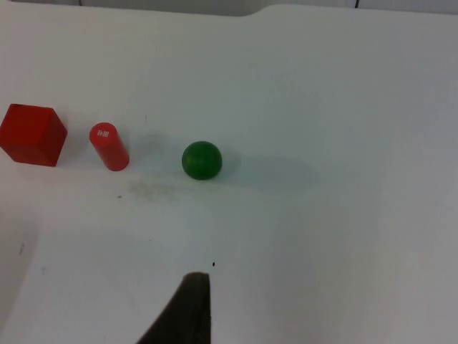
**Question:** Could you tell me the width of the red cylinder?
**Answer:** 2.7 centimeters.

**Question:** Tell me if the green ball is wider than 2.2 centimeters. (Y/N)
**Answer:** Y.

